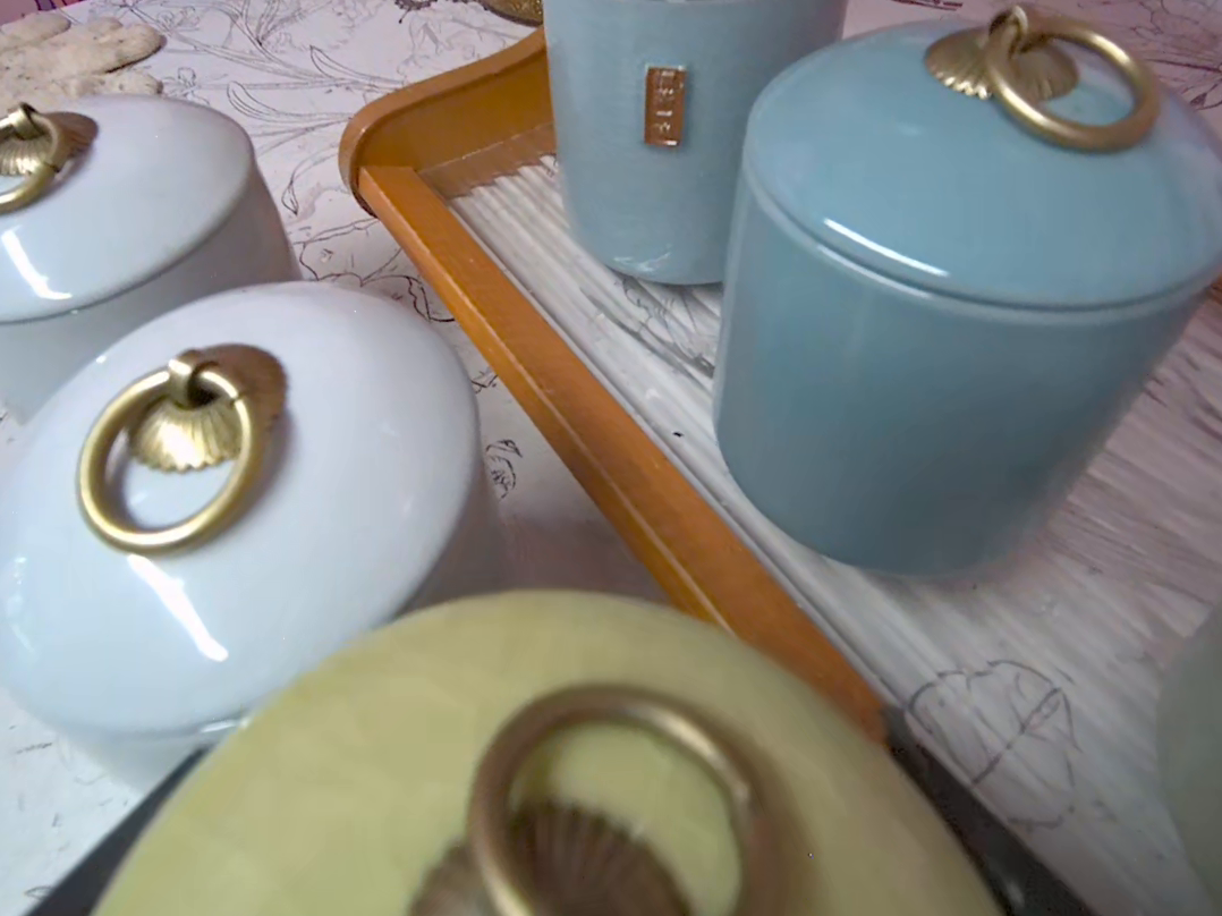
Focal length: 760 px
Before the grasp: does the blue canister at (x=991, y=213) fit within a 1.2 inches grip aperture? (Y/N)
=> N
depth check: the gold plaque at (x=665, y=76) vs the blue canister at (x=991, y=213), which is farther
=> the gold plaque
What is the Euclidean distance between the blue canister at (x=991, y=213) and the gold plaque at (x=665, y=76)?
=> approx 3.6 inches
